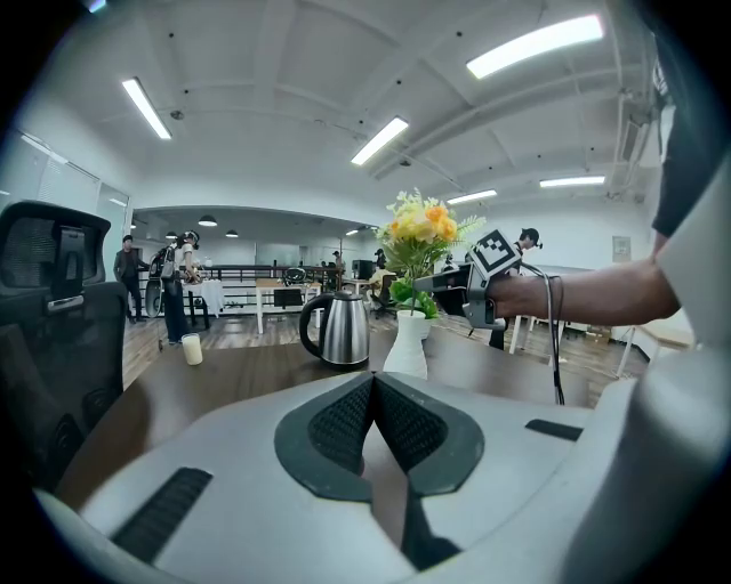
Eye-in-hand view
From the vase @ column 406, row 343, how far is the spot at column 264, row 170? In meters, please.
About 3.93 metres
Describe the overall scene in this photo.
A fisheye view shows a large, bright room with a white ceiling, long light fixtures and a dark wooden table in front. On the table are a metal kettle, a small pale cup-like object and a white vase with yellow and orange flowers, while an arm reaches in from the right with a handheld gripper bearing a black-and-white marker. Several people and more tables are visible in the background, and a black mesh chair stands on the left.
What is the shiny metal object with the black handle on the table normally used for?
It is a kettle, normally used for boiling water.
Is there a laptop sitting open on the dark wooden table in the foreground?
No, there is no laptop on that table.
If I'm looking through this camera, how far away is the flowers @ column 423, row 228? In meters, please.
About 0.29 metres
Find the distance between the flowers @ column 423, row 228 and the spot at column 451, row 326. In meters, please.
About 3.39 metres
